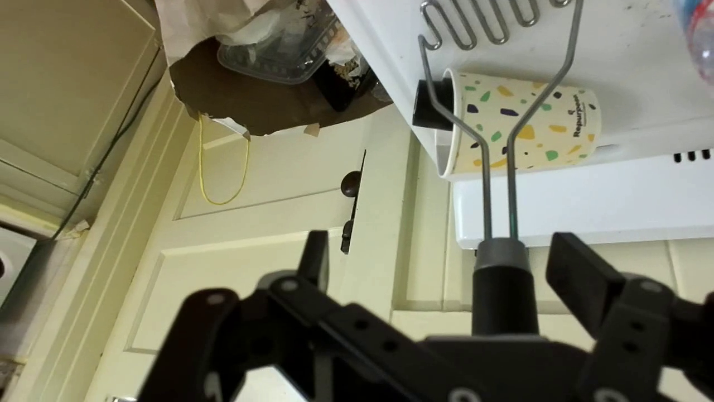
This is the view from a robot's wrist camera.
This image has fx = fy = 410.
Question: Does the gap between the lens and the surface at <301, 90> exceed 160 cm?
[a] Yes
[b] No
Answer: [b]

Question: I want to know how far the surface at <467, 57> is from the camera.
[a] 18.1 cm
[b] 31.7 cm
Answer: [b]

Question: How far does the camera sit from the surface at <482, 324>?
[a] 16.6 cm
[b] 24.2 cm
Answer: [a]

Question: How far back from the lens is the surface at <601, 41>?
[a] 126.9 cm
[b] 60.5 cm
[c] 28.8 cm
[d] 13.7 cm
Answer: [c]

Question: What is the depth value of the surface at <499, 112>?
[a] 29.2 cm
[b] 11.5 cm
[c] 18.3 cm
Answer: [a]

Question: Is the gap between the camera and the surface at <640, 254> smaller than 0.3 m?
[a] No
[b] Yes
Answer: [a]

